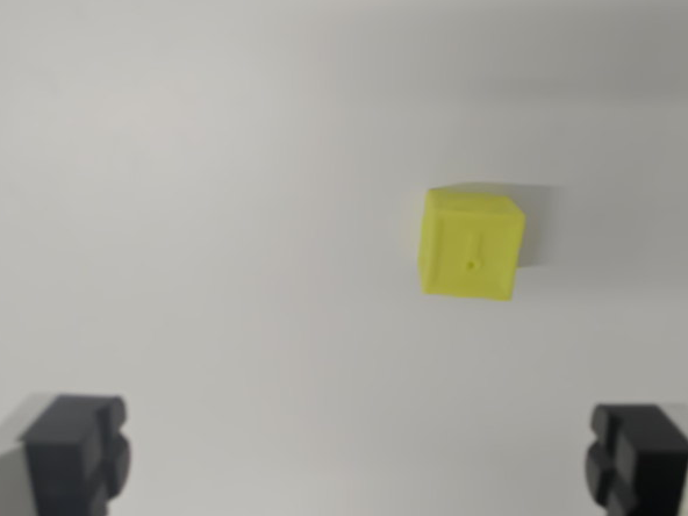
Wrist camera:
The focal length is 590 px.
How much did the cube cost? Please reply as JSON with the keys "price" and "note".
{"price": null, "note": "The photo doesn't show what the cube cost, so I can't tell."}
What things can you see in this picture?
I can see a cube on a plain, pale surface, with two dark gripper fingers at the lower corners.
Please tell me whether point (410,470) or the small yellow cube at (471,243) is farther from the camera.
point (410,470)
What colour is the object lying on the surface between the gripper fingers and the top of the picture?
It is yellow.
